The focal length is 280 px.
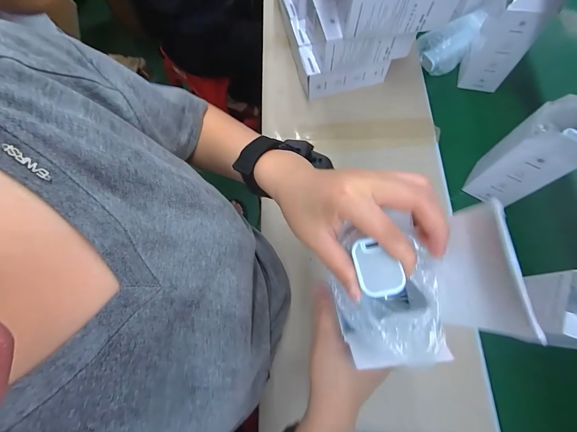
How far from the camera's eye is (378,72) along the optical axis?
22.39 inches

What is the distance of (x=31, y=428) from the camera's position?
0.126m

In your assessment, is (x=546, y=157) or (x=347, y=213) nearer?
(x=347, y=213)

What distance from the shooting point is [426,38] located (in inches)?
22.70

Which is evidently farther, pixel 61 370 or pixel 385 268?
pixel 385 268

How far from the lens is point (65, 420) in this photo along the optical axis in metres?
0.136

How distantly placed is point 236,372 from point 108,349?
8.7 centimetres

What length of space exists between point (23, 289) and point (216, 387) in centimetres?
12.2

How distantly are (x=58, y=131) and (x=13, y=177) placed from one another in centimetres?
3.3

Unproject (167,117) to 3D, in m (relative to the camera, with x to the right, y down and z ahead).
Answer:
(-0.111, -0.091, 0.262)

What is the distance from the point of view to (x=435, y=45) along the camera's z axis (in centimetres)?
57.6

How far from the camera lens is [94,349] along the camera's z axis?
5.85 inches

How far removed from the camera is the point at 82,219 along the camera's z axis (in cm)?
15.9

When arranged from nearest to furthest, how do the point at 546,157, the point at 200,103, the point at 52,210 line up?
1. the point at 52,210
2. the point at 200,103
3. the point at 546,157

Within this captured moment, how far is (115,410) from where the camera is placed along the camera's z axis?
15.0 cm

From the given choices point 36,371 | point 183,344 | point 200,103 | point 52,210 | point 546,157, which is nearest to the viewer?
point 36,371

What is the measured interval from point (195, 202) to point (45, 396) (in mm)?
126

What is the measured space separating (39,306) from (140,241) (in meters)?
0.055

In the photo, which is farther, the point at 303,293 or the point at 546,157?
the point at 303,293

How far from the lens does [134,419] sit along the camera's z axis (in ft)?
0.506

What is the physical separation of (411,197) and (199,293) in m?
0.152

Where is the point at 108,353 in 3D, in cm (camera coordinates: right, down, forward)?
(-9.6, 7.4, 15.2)

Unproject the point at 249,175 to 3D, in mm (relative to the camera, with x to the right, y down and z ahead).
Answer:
(-35, -37, 255)
